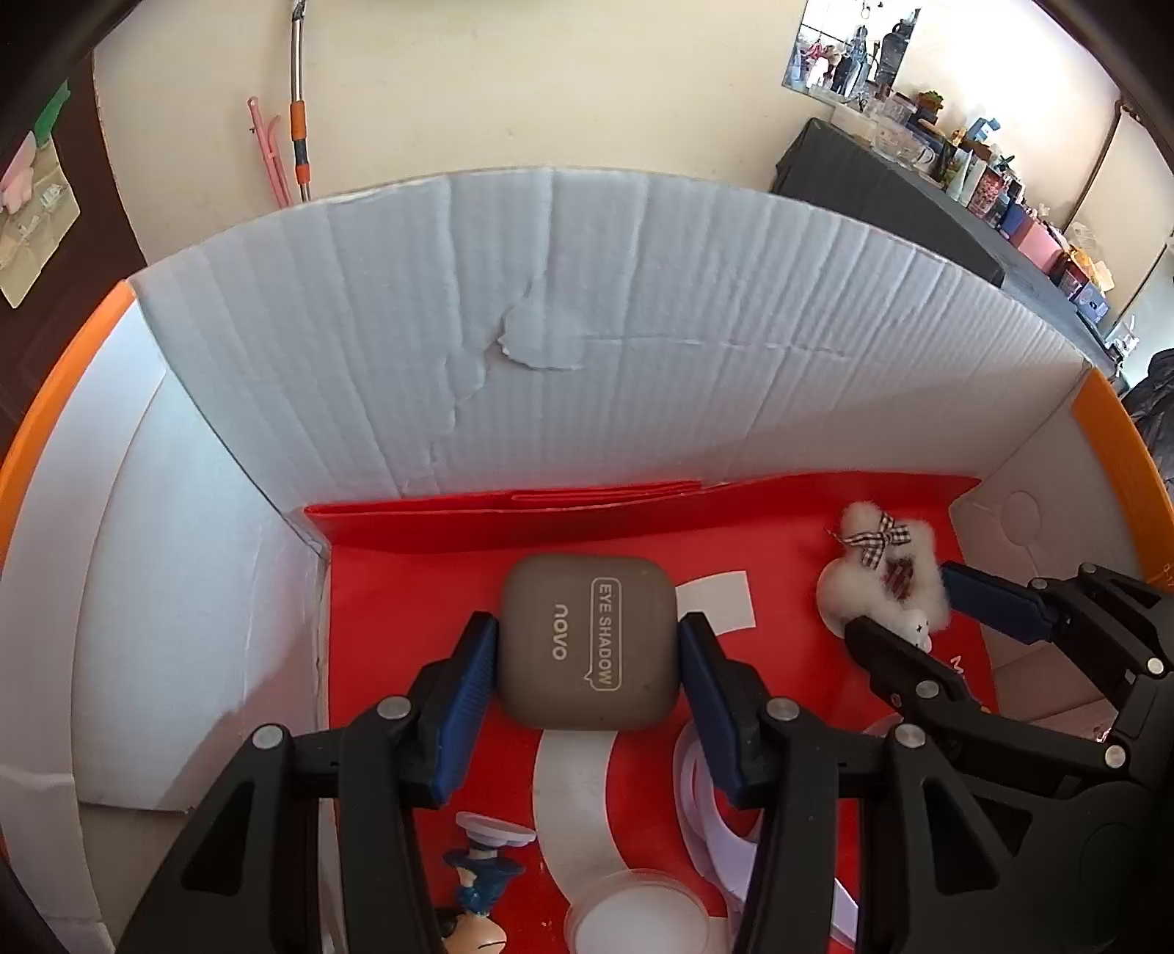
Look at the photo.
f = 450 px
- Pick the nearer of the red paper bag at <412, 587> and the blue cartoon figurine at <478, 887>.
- The blue cartoon figurine is in front.
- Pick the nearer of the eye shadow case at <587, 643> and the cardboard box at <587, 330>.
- The cardboard box is in front.
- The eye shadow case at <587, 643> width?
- Probably around 4.5 cm.
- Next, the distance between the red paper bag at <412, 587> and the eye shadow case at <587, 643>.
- roughly 5.8 cm
